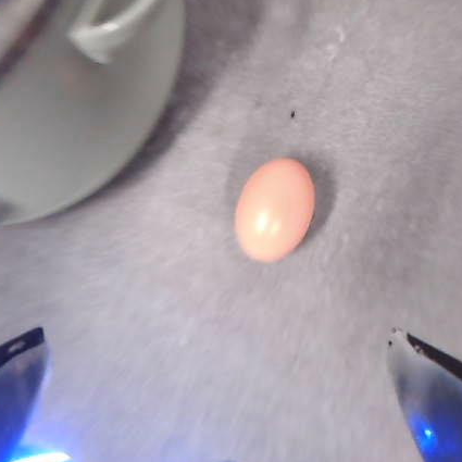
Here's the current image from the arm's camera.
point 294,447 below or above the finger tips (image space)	below
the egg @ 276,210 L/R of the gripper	right
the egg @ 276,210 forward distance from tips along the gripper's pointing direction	142 millimeters
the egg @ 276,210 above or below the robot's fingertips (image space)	above
